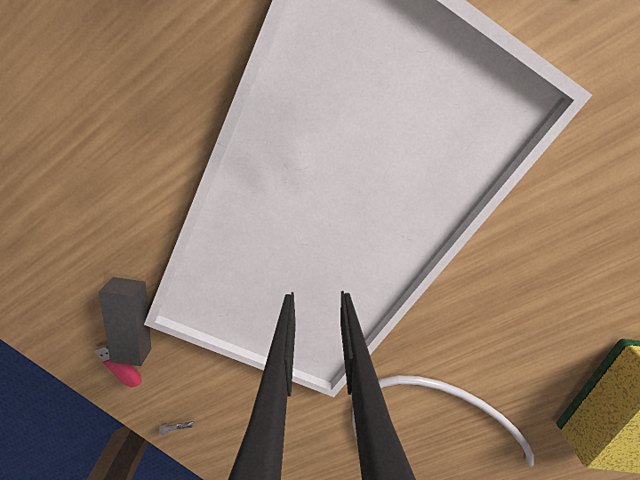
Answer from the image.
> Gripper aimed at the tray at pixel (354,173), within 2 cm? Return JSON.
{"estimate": false}
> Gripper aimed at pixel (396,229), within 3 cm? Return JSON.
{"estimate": false}
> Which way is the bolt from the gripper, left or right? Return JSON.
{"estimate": "left"}
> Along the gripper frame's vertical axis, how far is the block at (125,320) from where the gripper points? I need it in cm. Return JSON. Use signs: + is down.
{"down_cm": 7.2}
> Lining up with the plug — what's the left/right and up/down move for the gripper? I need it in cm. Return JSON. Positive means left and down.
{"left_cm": 16.0, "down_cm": 13.2}
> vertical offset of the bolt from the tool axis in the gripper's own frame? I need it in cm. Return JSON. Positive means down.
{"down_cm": 20.8}
